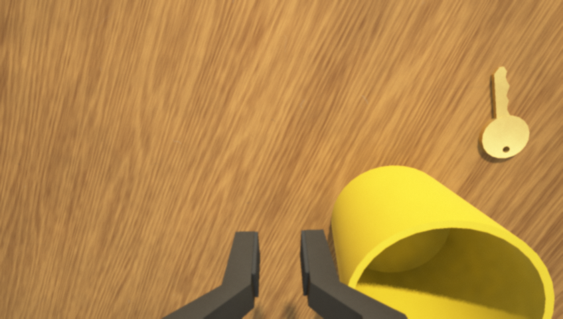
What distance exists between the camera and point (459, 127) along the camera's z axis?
0.163 m

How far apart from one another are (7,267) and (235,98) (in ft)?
0.817

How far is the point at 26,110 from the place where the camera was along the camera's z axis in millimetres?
191

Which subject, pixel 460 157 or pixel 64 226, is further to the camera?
pixel 64 226

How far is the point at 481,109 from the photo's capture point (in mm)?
159

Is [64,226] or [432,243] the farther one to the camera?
[64,226]

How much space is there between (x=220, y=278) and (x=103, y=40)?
18.5cm

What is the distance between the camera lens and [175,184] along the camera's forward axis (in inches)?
7.57

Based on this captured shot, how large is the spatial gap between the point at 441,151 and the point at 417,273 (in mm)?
82

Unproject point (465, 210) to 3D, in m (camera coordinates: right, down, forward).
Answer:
(0.075, 0.021, 0.109)

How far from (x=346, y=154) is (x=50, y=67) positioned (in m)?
0.208

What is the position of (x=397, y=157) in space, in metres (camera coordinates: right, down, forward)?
(0.074, -0.001, 0.171)

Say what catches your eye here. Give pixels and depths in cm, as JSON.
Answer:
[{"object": "key", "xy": [502, 123], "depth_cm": 15.6}, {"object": "mug", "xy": [434, 256], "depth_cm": 18.0}]

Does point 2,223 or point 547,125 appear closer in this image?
point 547,125

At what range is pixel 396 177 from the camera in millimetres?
150

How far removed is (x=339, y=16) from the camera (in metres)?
0.155

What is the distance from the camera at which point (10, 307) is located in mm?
239

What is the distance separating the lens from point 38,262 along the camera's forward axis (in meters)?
0.223
